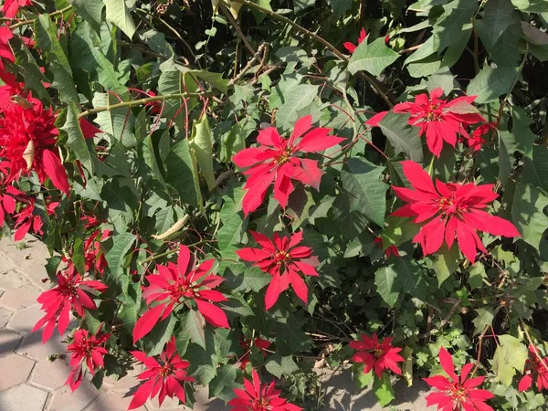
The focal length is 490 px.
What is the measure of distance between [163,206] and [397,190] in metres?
0.64

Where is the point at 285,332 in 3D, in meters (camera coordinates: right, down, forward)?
(0.03, 0.35, 1.36)

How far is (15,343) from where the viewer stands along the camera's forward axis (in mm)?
2221

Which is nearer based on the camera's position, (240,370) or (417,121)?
(417,121)

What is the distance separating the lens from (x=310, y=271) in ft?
3.21

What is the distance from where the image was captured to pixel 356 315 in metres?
1.92

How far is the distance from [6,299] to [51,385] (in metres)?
0.84

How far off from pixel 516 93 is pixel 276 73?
674 millimetres

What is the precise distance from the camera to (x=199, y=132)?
2.92 ft

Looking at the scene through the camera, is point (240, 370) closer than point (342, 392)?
Yes

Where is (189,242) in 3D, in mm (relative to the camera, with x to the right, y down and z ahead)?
(-249, 109, 1445)

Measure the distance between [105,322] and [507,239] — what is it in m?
1.32

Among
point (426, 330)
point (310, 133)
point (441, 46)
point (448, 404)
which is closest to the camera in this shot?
point (310, 133)

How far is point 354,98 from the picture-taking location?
1.14m

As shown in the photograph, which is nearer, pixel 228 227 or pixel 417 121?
pixel 417 121

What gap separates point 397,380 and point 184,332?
1.01 metres

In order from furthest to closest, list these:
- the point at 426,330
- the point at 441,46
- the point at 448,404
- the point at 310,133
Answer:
the point at 426,330 → the point at 448,404 → the point at 441,46 → the point at 310,133

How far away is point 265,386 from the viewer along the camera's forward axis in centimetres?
135

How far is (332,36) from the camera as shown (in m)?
1.50

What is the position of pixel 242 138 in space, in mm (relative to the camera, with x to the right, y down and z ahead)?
(-67, -143, 1048)

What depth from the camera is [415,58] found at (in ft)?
3.57

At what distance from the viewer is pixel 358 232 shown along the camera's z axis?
3.38ft

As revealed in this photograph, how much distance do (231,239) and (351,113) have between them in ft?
1.24
